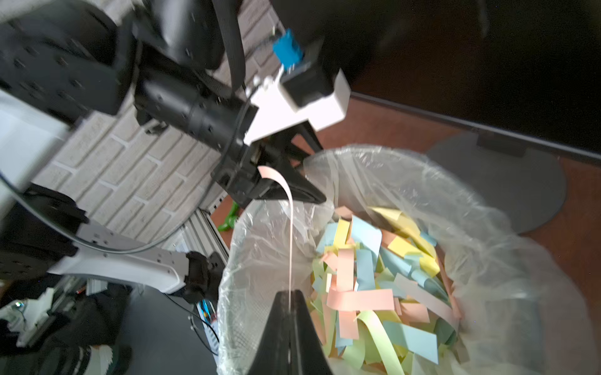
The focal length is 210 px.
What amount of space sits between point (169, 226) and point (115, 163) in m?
0.281

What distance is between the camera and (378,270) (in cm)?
25.8

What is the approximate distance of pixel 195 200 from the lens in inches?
30.39

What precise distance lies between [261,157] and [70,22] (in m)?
0.158

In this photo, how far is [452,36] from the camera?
0.195m

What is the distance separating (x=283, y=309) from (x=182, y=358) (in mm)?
606

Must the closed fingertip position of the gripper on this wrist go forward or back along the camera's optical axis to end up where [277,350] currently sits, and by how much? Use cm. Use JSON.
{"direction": "back", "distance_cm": 3.3}

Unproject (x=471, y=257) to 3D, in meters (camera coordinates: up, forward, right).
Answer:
(-0.048, 0.147, 0.126)

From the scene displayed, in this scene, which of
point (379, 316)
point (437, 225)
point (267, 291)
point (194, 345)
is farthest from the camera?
point (194, 345)

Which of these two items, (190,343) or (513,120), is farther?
(190,343)

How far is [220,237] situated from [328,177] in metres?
0.448

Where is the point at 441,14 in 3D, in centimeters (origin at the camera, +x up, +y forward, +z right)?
(14.0, 18.5, 13.3)

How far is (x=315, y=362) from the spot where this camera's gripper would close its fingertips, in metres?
0.038

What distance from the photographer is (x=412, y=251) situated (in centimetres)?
24.5

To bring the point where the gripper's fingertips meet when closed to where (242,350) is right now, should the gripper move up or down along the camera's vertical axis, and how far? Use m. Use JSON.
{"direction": "down", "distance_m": 0.087}

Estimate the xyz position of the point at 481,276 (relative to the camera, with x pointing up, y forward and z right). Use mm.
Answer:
(-56, 137, 125)

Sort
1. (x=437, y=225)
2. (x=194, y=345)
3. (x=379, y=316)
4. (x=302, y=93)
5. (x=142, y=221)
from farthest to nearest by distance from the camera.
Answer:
(x=142, y=221) → (x=194, y=345) → (x=379, y=316) → (x=437, y=225) → (x=302, y=93)

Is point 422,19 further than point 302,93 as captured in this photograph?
Yes

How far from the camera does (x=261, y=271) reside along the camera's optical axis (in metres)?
0.243

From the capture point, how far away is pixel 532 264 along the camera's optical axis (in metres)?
0.109

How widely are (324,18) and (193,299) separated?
0.544 m

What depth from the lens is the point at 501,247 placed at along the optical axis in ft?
0.388

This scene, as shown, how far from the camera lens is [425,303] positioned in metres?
0.219

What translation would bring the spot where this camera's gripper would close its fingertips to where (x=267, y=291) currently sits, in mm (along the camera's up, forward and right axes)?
(-66, 152, -28)

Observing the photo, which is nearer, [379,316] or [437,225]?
[437,225]

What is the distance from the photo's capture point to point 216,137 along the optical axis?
0.643ft

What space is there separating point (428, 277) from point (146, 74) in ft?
1.096
